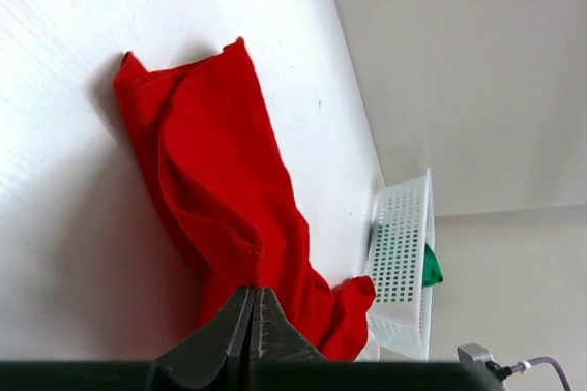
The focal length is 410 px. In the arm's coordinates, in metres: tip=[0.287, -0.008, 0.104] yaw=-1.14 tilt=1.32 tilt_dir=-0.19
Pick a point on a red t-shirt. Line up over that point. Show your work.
Red t-shirt: at (216, 164)
Going straight down, the gripper lands at: (72, 287)
Offset right in the picture ~ 0.105 m
Offset up in the picture ~ 0.078 m
Picture right, in the arm's axes = (cos(yaw), sin(yaw)) = (cos(-1.14), sin(-1.14)) = (0.418, -0.909)
Picture up, in the arm's axes = (-sin(yaw), cos(yaw)) = (0.909, 0.418)
Move = offset right * picture right + offset up * picture up = 0.105 * (0.418, -0.909) + 0.078 * (0.909, 0.418) = (0.115, -0.063) m
Target = tip + move = (0.287, -0.008) + (0.115, -0.063) = (0.402, -0.071) m
Distance to move = sqrt(0.115**2 + (-0.063)**2) = 0.131 m
Lined up before moving (within 0.02 m)? 0.131 >= 0.02, so no
